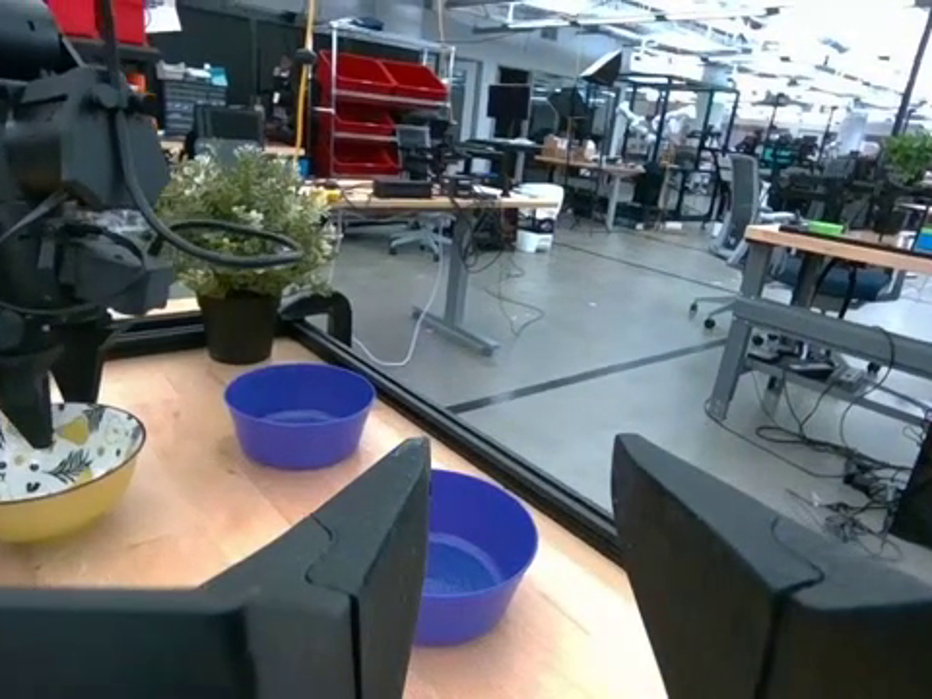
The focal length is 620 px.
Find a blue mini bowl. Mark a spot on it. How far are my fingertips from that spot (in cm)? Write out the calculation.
Where the fingertips would meet: at (517, 456), depth ≈ 10.9 cm
Blue mini bowl: at (484, 532), depth ≈ 40.2 cm
Forward = object depth - fingertip depth = 40.2 - 10.9 = 29.3 cm
Right of the fingertips ≈ 0.7 cm
Down from the fingertips ≈ 10.0 cm
Total distance = √(forward² + right² + down²) = √(29.3² + 0.7² + 10.0²) = 31.0 cm
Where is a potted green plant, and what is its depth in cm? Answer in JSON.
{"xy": [251, 193], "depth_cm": 58.5}
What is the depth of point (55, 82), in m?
0.351
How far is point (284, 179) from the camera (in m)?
0.605
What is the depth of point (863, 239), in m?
2.356
